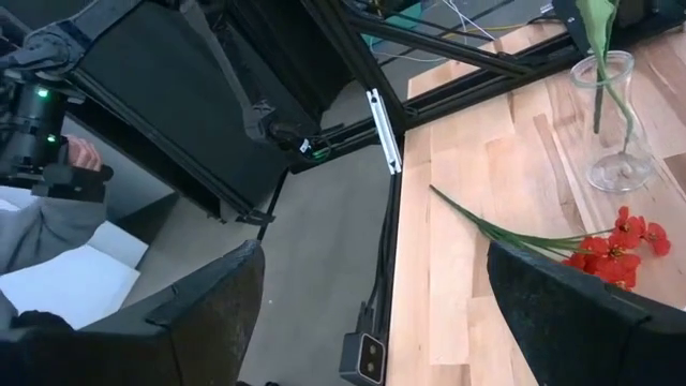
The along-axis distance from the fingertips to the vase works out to 285 mm.
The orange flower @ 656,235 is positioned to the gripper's right.
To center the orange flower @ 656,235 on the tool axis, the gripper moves 276 mm to the right and 94 mm down.
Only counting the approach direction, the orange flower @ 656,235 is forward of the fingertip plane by 192 mm.
